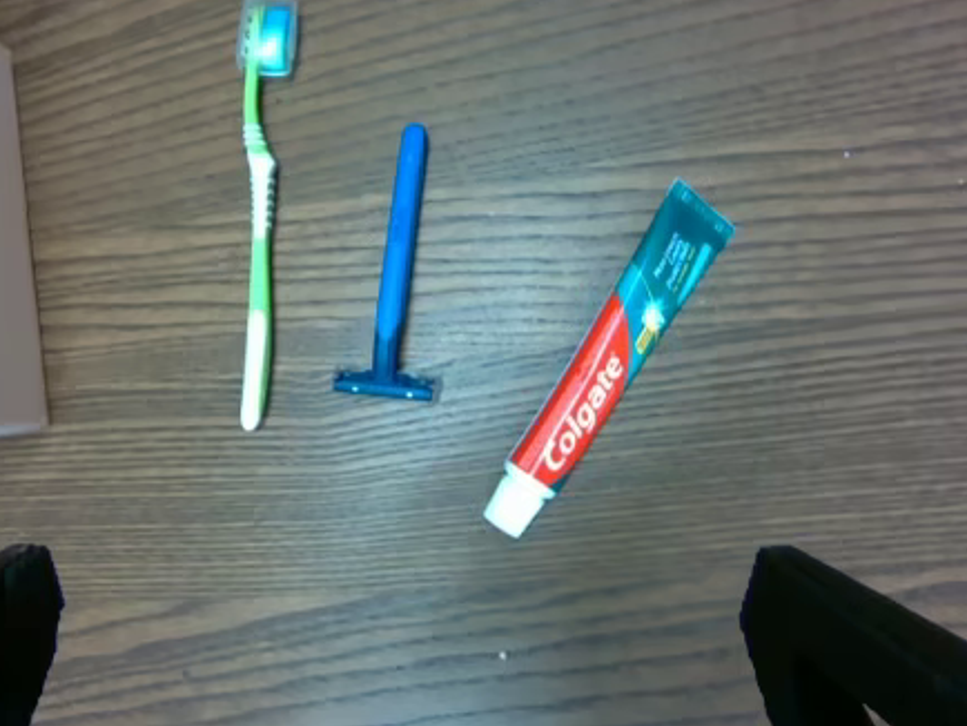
The off-center distance of the slanted toothpaste tube from the gripper centerline is 8.0 cm to the right.
